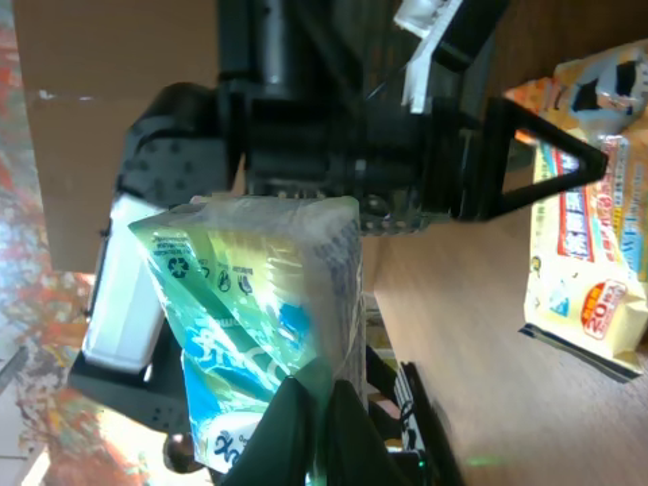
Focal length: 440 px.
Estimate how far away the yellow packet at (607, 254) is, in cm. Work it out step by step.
Real size ≈ 20.4 cm
Edge pixels: (601, 53), (612, 377)
Size in the image = √((612 - 601)² + (377 - 53)²) = 324 px
Distance from the camera = focal length · real size / size in the image = 440 · 20.4 / 324 = 27.7 cm
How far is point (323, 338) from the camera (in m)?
0.087
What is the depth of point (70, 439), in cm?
244.1
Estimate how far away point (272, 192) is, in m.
0.284
